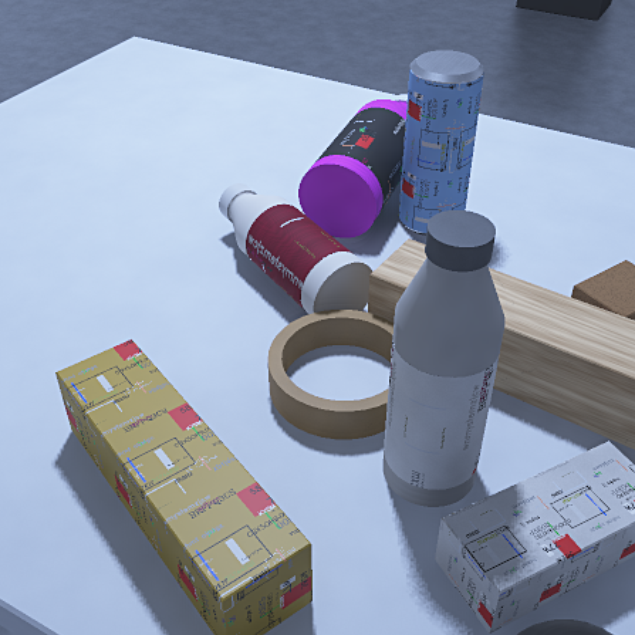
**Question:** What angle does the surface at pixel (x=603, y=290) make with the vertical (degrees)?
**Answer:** 90

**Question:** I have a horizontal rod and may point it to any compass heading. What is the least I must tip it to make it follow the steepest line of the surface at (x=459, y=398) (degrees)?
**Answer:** 90

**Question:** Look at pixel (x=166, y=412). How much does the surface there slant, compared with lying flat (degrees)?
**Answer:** 0

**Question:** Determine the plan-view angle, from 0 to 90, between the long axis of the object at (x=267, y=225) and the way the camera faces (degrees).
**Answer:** 34

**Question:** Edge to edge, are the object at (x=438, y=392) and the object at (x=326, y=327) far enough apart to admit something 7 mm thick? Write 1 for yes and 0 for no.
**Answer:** 1

